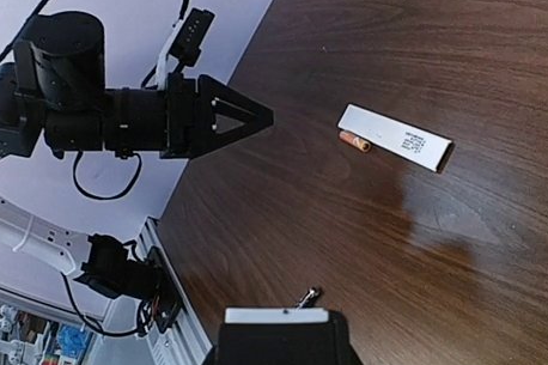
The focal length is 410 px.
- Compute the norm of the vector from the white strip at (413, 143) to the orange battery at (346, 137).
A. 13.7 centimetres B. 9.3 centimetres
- B
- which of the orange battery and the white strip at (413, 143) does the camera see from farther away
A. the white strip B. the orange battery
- B
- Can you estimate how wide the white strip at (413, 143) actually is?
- 2.8 centimetres
